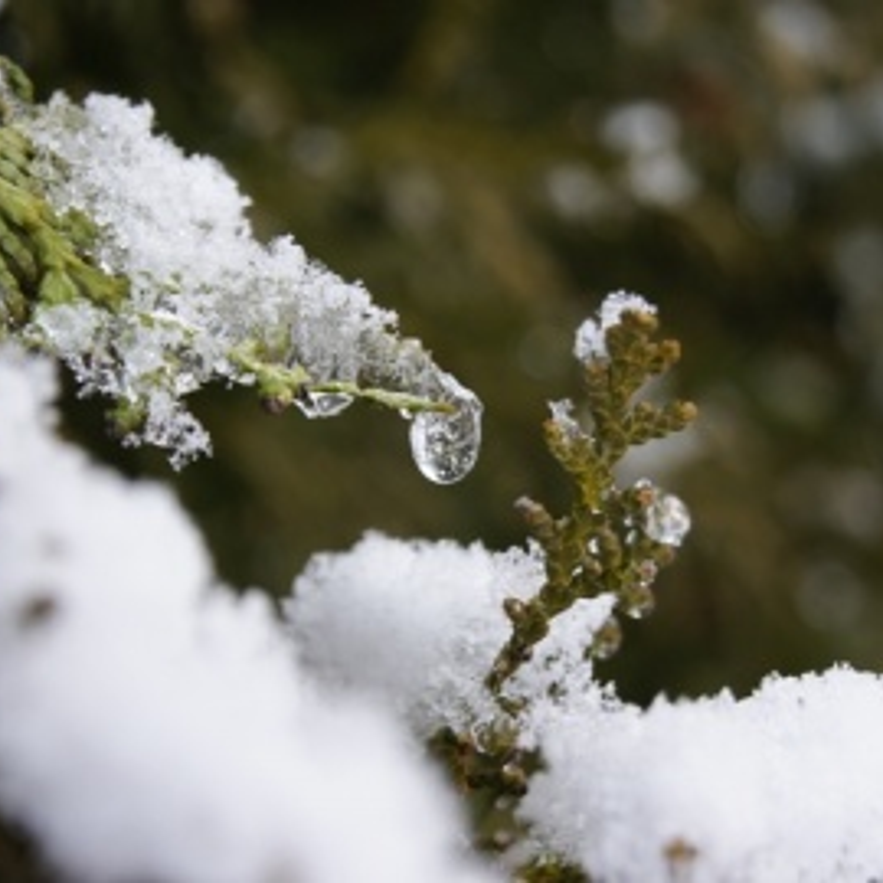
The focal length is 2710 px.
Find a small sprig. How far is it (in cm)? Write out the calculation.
Location: (600, 505)
Edge pixels: (518, 711), (649, 309)
Size in the image = sqrt((649 - 518)^2 + (711 - 309)^2) = 423 px
True size: about 2.2 cm
Distance = focal length * true size / size in the image = 2710 * 2.2 / 423 = 14.1 cm
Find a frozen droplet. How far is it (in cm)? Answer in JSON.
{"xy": [449, 436], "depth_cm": 15.6}
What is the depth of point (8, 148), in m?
0.156
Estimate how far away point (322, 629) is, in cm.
15.0
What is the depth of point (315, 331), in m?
0.151
